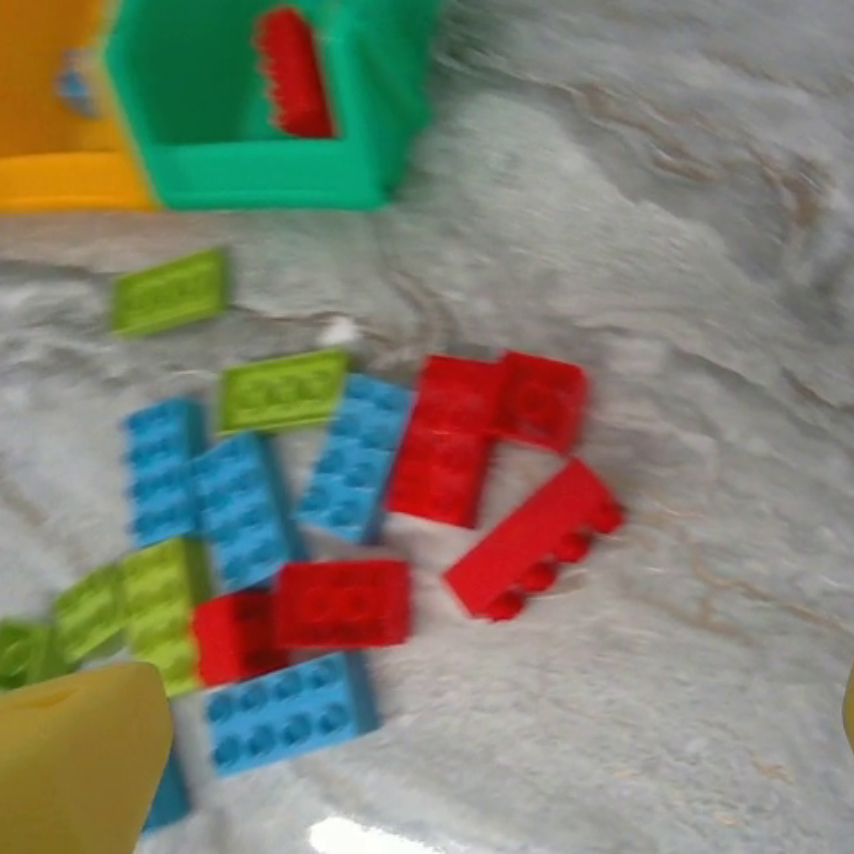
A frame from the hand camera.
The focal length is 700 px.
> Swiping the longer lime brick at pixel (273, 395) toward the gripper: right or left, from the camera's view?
right
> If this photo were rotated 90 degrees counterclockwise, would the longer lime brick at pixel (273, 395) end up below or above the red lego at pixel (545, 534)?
below
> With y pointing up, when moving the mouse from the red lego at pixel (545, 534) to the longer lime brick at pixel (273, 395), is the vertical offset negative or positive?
positive
